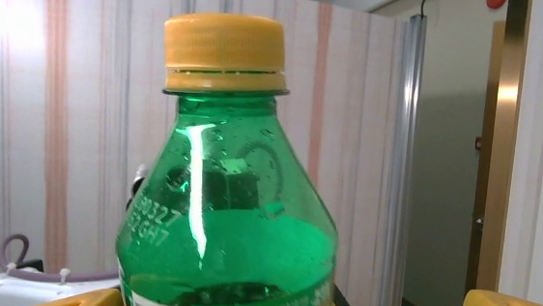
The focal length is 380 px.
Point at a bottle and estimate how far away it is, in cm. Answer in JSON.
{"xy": [226, 260], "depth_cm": 8.2}
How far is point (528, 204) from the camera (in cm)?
74.5
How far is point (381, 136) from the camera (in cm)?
94.6
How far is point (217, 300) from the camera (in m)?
0.08
